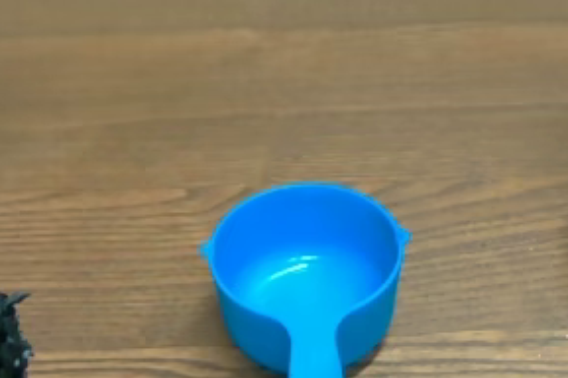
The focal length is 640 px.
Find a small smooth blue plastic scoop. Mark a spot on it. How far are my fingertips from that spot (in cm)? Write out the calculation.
Where the fingertips would meet: at (329, 330), depth: about 9.5 cm
Small smooth blue plastic scoop: at (305, 249), depth: about 33.1 cm
Forward = object depth - fingertip depth = 33.1 - 9.5 = 23.6 cm
Right of the fingertips: about -1.5 cm
Down from the fingertips: about 4.1 cm
Distance = sqrt(forward^2 + right^2 + down^2) = sqrt(23.6^2 + (-1.5)^2 + 4.1^2) = 24.0 cm
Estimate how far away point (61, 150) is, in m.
0.438
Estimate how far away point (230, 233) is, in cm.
30.0
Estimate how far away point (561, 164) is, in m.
0.414
